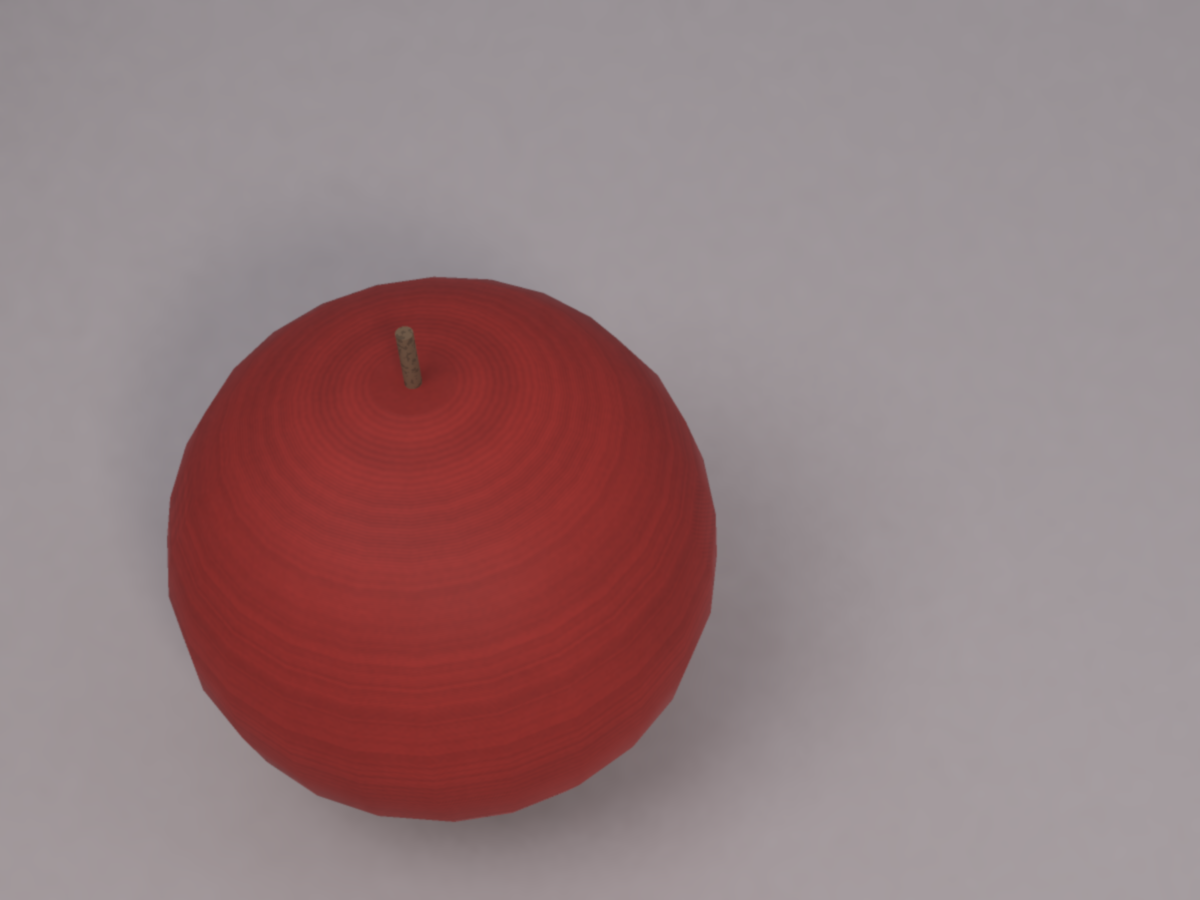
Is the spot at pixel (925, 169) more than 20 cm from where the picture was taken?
yes
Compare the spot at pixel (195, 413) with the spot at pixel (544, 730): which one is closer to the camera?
That would be the spot at pixel (544, 730).
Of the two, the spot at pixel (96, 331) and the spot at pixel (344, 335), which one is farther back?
The spot at pixel (96, 331) sits farther back.
